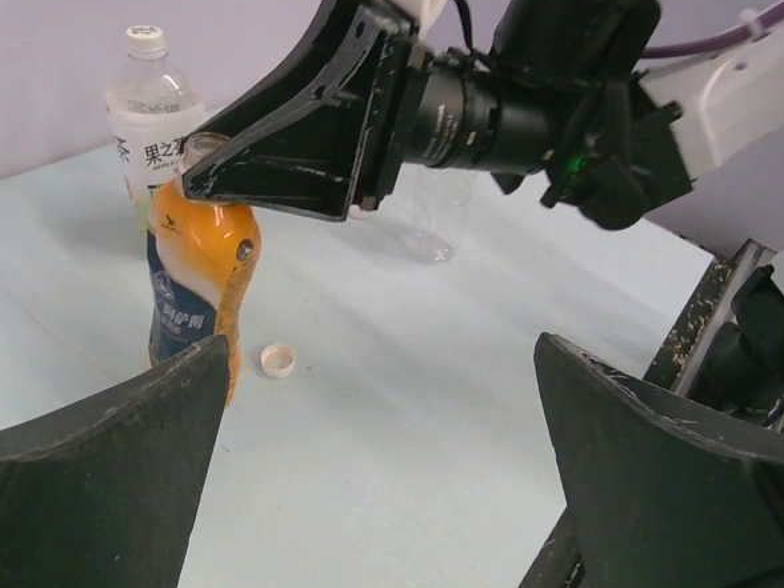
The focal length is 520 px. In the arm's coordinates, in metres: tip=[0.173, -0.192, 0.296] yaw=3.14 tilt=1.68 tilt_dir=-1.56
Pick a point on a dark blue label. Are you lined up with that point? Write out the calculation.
Dark blue label: at (184, 315)
Going straight down, the gripper lands: below the picture
Gap right in the picture: about -0.101 m
Gap up in the picture: about 0.109 m
Picture right, in the arm's axes = (cos(yaw), sin(yaw)) = (cos(3.14), sin(3.14)) = (-1.000, 0.002)
Picture up, in the arm's axes = (-sin(yaw), cos(yaw)) = (-0.002, -1.000)
Move = gap right * picture right + gap up * picture up = -0.101 * (-1.000, 0.002) + 0.109 * (-0.002, -1.000) = (0.101, -0.109) m
New position = tip + move = (0.173, -0.192) + (0.101, -0.109) = (0.274, -0.301) m
Length of the move = sqrt(0.101^2 + (-0.109)^2) = 0.149 m
Lined up (within 0.02 m)? 0.149 >= 0.02, so no
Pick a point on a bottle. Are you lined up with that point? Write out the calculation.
Bottle: at (202, 242)
Going straight down, the gripper lands: below the picture
Gap right in the picture: about -0.085 m
Gap up in the picture: about 0.111 m
Picture right, in the arm's axes = (cos(yaw), sin(yaw)) = (cos(3.14), sin(3.14)) = (-1.000, 0.002)
Picture up, in the arm's axes = (-sin(yaw), cos(yaw)) = (-0.002, -1.000)
Move = gap right * picture right + gap up * picture up = -0.085 * (-1.000, 0.002) + 0.111 * (-0.002, -1.000) = (0.085, -0.111) m
New position = tip + move = (0.173, -0.192) + (0.085, -0.111) = (0.258, -0.303) m
Length of the move = sqrt(0.085^2 + (-0.111)^2) = 0.140 m
Lined up (within 0.02 m)? 0.140 >= 0.02, so no
